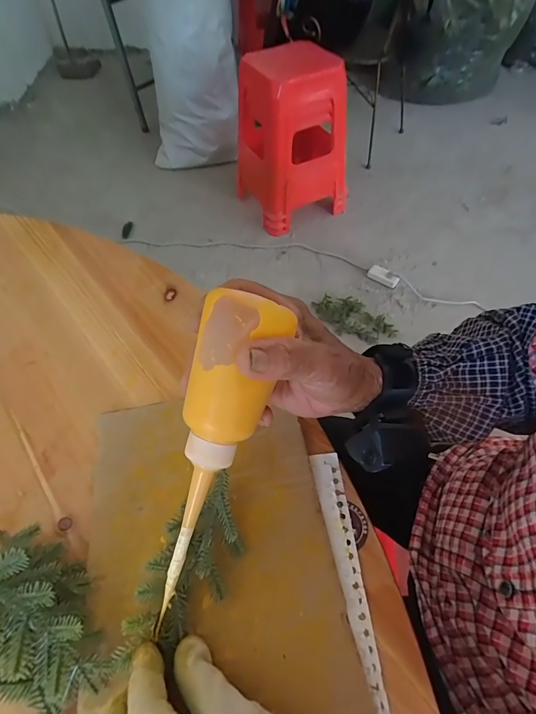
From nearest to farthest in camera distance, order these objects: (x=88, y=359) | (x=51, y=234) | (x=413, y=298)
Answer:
1. (x=88, y=359)
2. (x=51, y=234)
3. (x=413, y=298)

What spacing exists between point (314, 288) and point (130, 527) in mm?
1234

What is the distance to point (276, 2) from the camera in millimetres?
1404

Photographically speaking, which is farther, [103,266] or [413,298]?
[413,298]

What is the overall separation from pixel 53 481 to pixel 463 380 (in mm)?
342

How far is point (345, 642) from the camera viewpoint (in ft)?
0.73

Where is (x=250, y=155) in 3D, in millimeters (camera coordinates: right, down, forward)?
(-71, -820, 1487)

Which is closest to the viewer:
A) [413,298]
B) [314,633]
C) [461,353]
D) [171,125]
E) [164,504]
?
[314,633]

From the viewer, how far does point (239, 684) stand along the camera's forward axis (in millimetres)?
214

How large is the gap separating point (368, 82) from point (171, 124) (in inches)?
37.84

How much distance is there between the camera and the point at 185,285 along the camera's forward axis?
40.5 centimetres

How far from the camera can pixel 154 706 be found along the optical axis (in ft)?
0.58

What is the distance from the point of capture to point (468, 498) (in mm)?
370

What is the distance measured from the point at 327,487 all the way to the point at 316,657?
0.10 m

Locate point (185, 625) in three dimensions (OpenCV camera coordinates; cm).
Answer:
(-5.2, 17.0, 23.1)

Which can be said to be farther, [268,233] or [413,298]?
[268,233]

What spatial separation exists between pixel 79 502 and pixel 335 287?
126.3 cm

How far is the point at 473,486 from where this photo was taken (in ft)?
1.22

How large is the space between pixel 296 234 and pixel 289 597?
147.2 cm

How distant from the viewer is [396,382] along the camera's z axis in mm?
270

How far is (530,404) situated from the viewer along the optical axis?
309 mm

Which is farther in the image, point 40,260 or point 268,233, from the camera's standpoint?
point 268,233

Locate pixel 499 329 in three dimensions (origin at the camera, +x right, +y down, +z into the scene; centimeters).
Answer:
(19.7, -2.4, 31.2)
